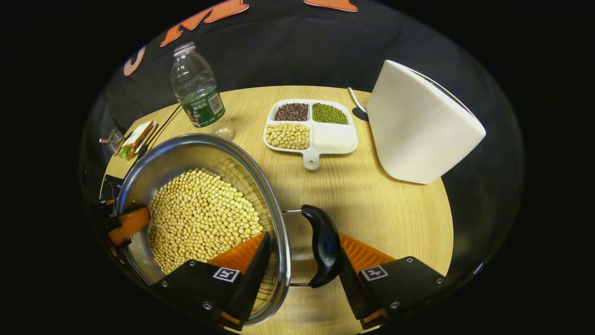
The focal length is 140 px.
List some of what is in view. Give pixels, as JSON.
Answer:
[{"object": "white appliance", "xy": [419, 125]}, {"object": "water bottle", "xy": [197, 92]}, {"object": "pot", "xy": [195, 148]}, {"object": "beans", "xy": [199, 214]}]

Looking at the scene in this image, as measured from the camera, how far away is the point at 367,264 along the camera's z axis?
2.68 inches

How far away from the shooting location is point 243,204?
6.94 inches

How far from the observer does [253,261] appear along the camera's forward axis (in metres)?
0.080

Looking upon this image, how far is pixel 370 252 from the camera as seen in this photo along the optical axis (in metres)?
0.084

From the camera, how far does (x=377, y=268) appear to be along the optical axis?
57 millimetres
